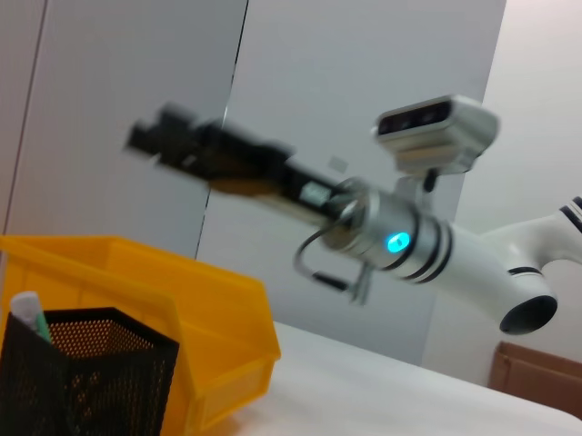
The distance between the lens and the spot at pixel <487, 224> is 7.5ft.
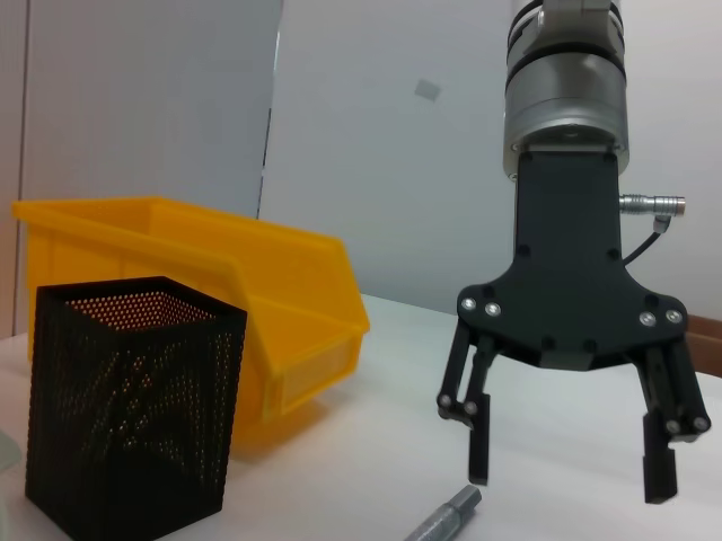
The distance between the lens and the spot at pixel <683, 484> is 1.6ft.
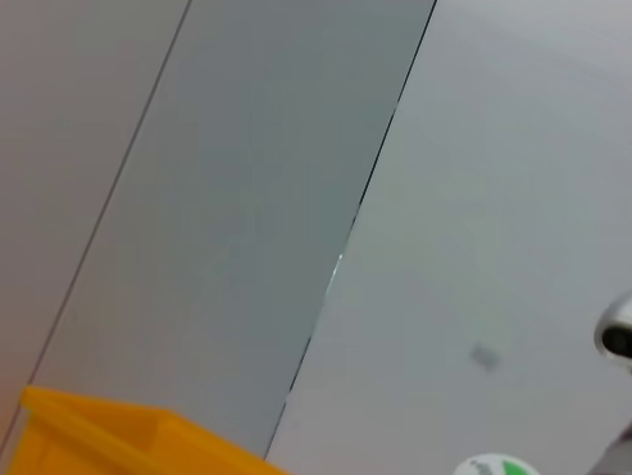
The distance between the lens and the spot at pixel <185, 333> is 2.3ft.
